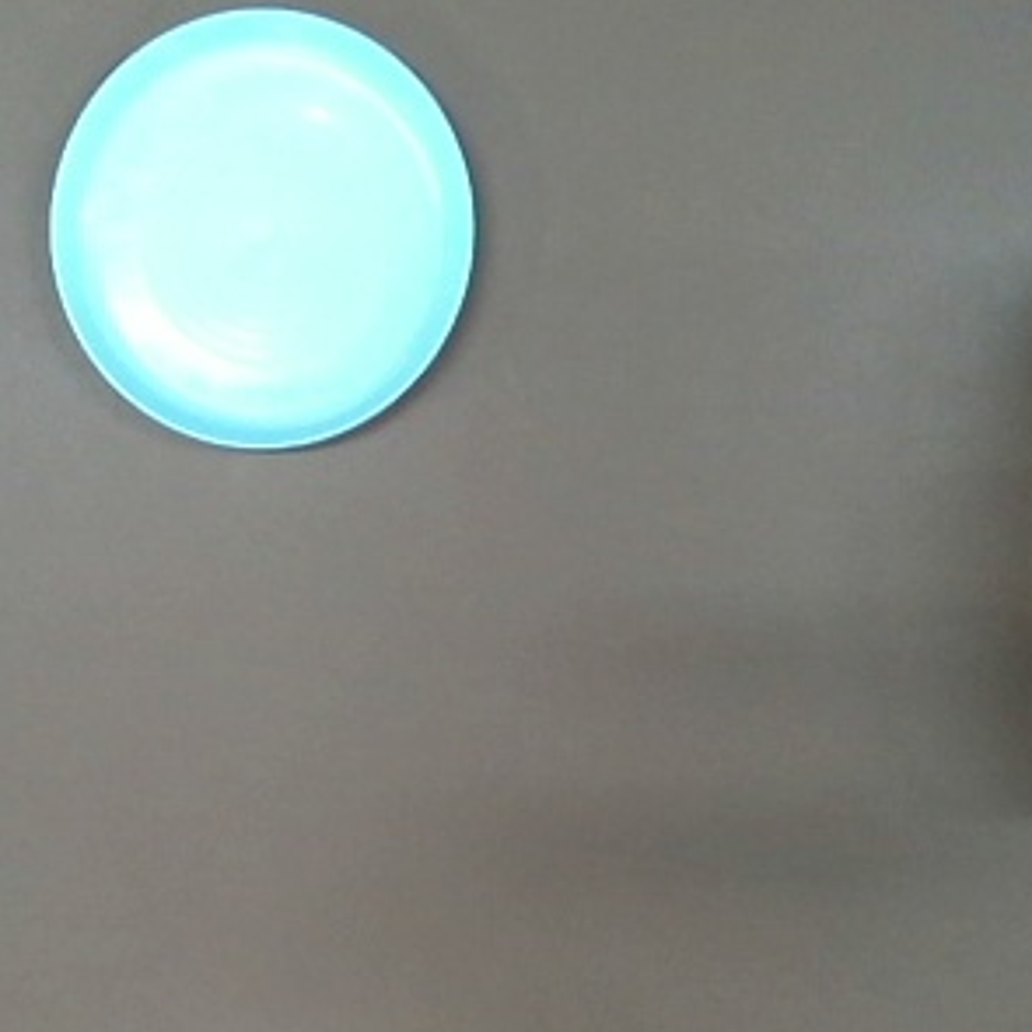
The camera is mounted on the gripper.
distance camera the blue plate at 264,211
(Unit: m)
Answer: 0.599 m.
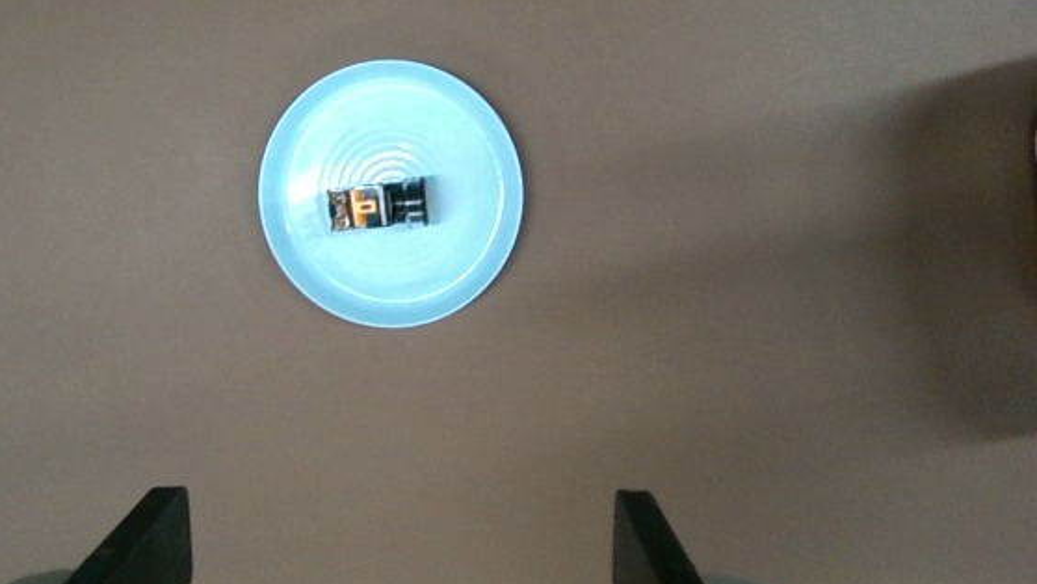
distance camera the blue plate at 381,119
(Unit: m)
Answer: 0.506 m.
